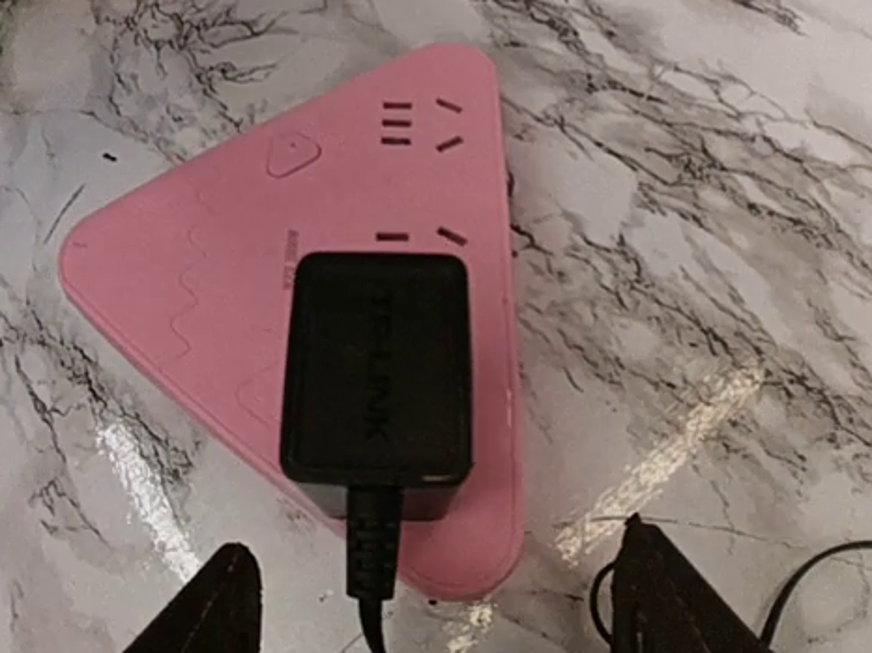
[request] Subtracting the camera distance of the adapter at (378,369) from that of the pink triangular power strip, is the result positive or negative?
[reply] positive
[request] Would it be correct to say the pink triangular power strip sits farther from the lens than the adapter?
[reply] yes
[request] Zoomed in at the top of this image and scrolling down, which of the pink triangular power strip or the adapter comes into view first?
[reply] the pink triangular power strip
